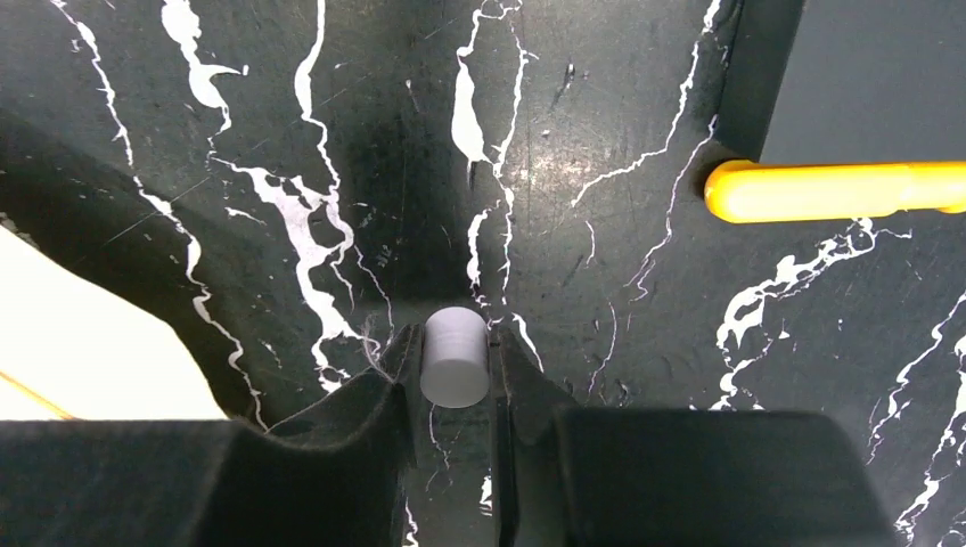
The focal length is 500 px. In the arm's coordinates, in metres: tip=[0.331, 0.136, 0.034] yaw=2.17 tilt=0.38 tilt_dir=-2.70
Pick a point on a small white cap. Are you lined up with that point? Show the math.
Small white cap: pixel (453, 382)
Where the gripper would land: (457, 337)
Gap right in the picture: about -0.001 m
Gap up in the picture: about 0.001 m
Picture right, in the arm's axes = (cos(yaw), sin(yaw)) = (cos(2.17), sin(2.17)) = (-0.564, 0.826)
Picture up, in the arm's axes = (-sin(yaw), cos(yaw)) = (-0.826, -0.564)
Move = gap right * picture right + gap up * picture up = -0.001 * (-0.564, 0.826) + 0.001 * (-0.826, -0.564) = (0.000, -0.001) m
New position = tip + move = (0.331, 0.136) + (0.000, -0.001) = (0.331, 0.135) m
Distance to move = sqrt(0.000^2 + (-0.001)^2) = 0.001 m
Lined up (within 0.02 m)? 0.001 < 0.02, so yes
